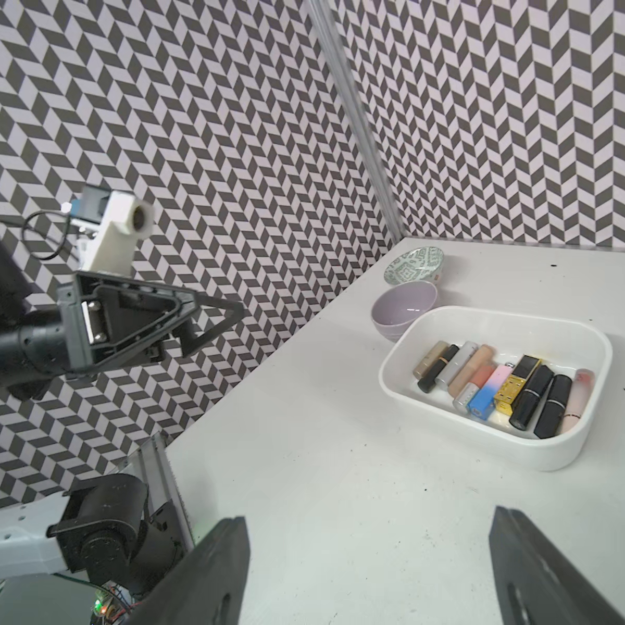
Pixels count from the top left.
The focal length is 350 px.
**Question:** Tell me the sideways distance I'd have to cover to line up with the storage box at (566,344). Give it in centimetres.
**Answer:** 24.0 to the right

**Question:** In the approach direction, what's the distance between the fingertips and the storage box in centimetres? Number only.
**Answer:** 28.1

